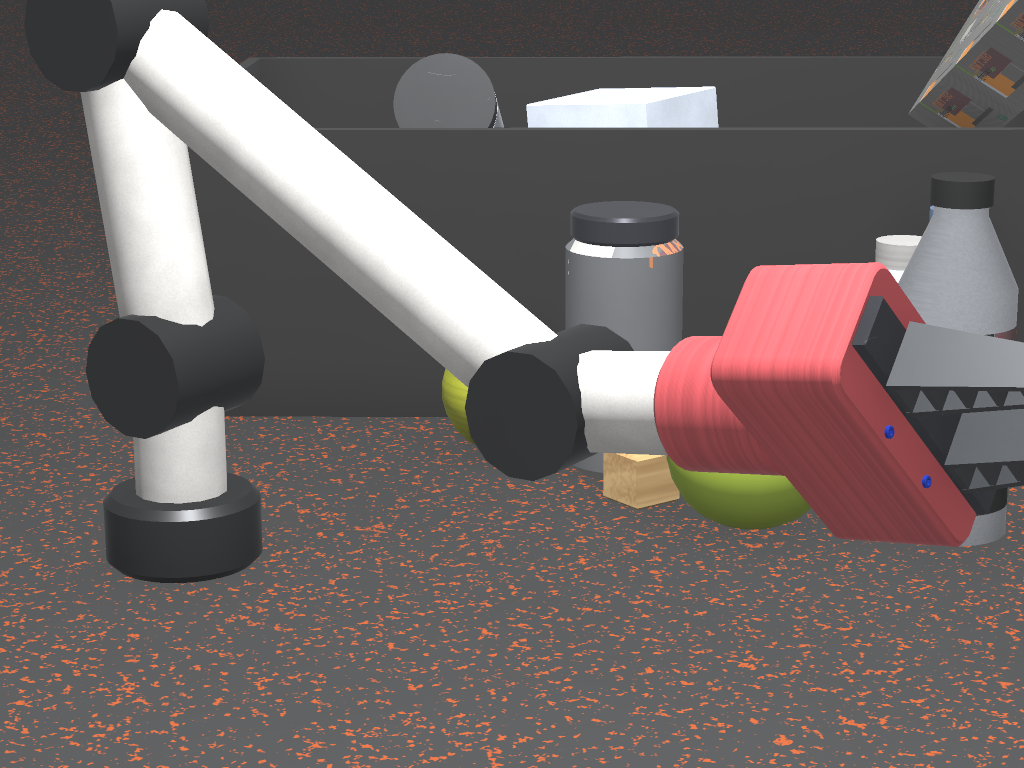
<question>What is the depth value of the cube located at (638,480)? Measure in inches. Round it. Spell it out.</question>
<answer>forty-three inches</answer>
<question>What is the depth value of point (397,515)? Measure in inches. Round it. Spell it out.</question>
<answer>forty-three inches</answer>
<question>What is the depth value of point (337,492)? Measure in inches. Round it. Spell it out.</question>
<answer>forty-five inches</answer>
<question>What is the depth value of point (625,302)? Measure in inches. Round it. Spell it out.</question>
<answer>forty-four inches</answer>
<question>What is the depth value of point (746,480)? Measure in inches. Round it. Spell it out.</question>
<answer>forty-one inches</answer>
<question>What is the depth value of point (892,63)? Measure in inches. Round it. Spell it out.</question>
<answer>sixty-three inches</answer>
